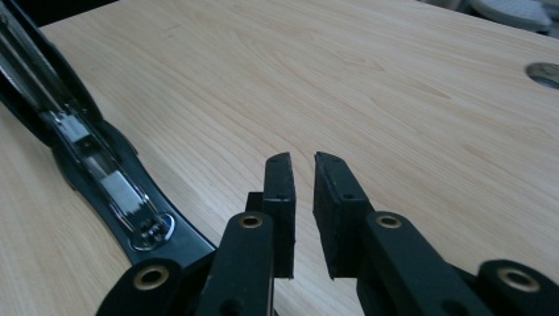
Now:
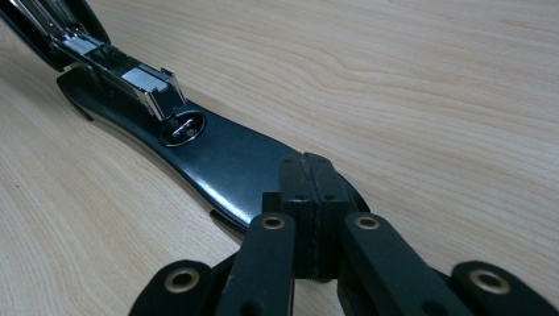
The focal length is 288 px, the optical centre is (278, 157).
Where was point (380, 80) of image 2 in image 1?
hidden
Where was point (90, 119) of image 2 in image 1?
[74, 189]
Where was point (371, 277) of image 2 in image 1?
on the gripper
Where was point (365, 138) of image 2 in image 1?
[313, 263]
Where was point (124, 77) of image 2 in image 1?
[105, 185]
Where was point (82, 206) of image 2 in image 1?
[52, 290]
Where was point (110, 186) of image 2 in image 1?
[80, 271]
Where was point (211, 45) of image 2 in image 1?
[200, 120]
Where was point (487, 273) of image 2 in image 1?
on the gripper
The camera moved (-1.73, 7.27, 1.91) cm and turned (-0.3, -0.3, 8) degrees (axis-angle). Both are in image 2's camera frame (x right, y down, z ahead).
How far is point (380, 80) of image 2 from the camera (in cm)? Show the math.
In image 1: hidden, so can't triangulate
Depth by eye: about 19.1 cm
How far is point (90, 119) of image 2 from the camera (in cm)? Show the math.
In image 1: (74, 189)
Lens distortion: small
Without the rotation = (74, 189) rotated by (0.3, 0.3, -8) degrees = (83, 215)
Disparity in y = 215 - 119 = 96 px
Pixels from centre = 215 - 157 = 58 px
Depth = (focal length * move down - pixels from centre * move ahead) / disparity = (288 * 7.27 - 58 * 1.91) / 96 = (2093.76 - 110.78) / 96 = 1982.98 / 96 = 20.7 cm
